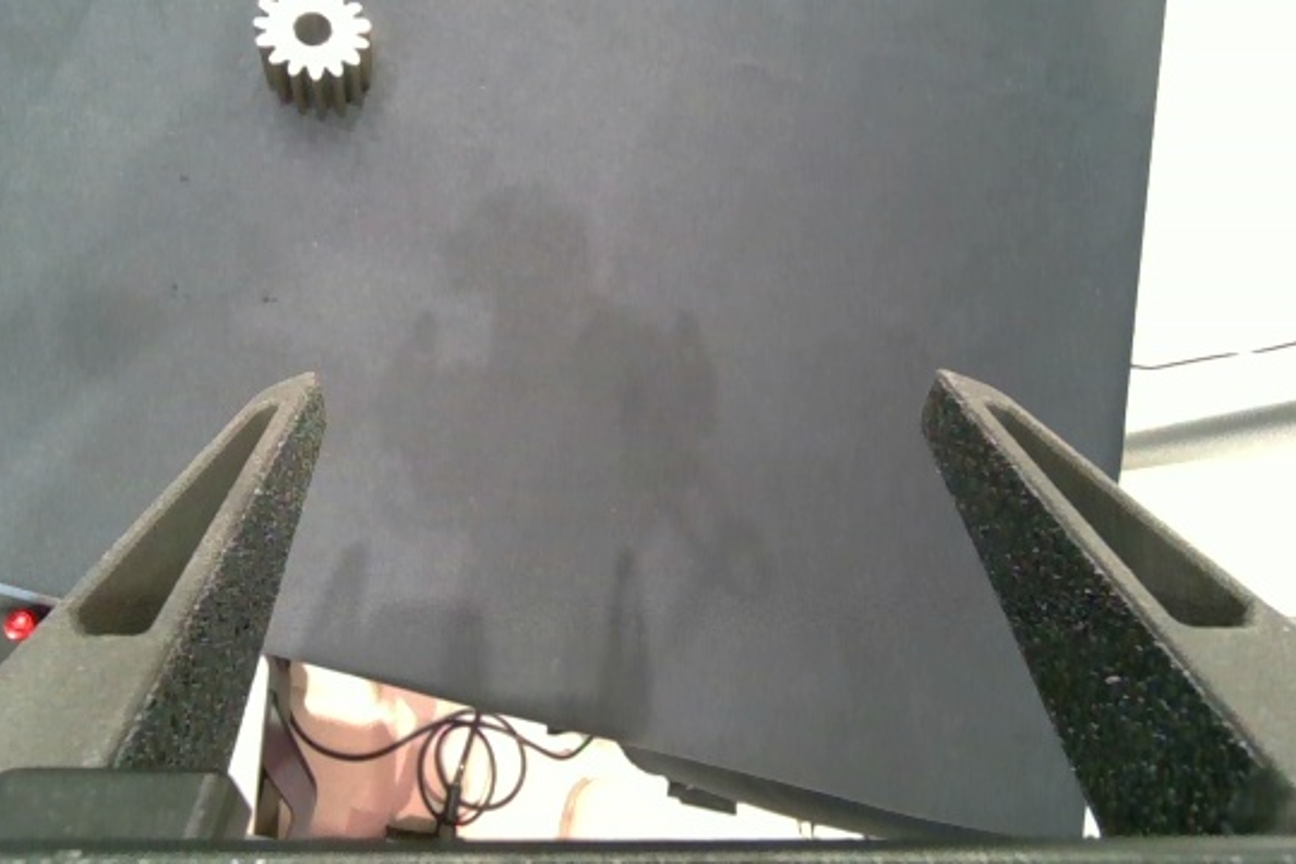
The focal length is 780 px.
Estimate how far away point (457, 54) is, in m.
0.331
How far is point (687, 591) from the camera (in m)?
0.312
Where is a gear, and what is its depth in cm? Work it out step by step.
Location: (327, 58)
Edge pixels: (262, 57), (370, 57)
Size in the image = 370 - 262 = 108 px
Actual size ≈ 4.0 cm
Distance = focal length × actual size / size in the image = 780 × 4.0 / 108 = 28.9 cm
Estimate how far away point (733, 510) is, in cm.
32.2
